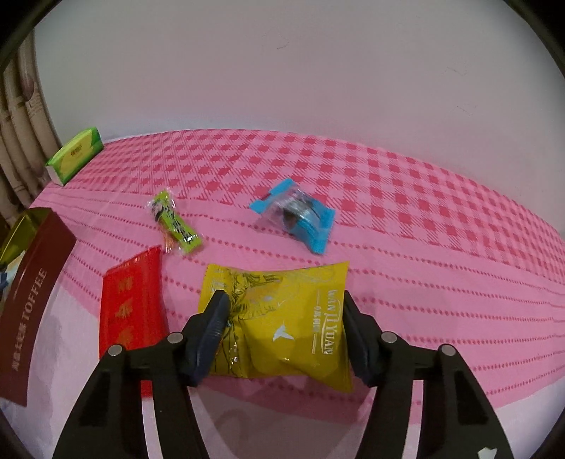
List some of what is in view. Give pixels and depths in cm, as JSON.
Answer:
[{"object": "pink checked tablecloth", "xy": [406, 212], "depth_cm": 16.7}, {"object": "yellow snack pack", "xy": [283, 320], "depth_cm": 9.6}]

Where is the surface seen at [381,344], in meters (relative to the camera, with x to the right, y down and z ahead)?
(0.038, 0.039, 0.069)

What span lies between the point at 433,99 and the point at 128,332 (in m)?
0.35

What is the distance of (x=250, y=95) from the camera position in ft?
0.79

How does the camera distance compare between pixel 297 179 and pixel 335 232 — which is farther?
pixel 297 179

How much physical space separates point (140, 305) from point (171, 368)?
0.239 feet

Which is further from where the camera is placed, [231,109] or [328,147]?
[231,109]

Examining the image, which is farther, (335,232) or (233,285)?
(335,232)

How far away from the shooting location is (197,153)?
24.9cm

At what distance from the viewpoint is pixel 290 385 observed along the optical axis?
95 mm

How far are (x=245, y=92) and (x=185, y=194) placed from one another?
16.5cm

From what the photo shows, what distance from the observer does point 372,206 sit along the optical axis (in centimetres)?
17.2

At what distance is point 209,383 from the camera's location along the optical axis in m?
0.10

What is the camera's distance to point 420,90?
165 mm

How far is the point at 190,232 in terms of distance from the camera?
0.15m

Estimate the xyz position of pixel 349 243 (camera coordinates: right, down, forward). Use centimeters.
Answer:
(4.9, 0.3, 15.0)

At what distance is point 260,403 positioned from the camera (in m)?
0.09

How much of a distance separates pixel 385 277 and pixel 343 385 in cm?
7.8
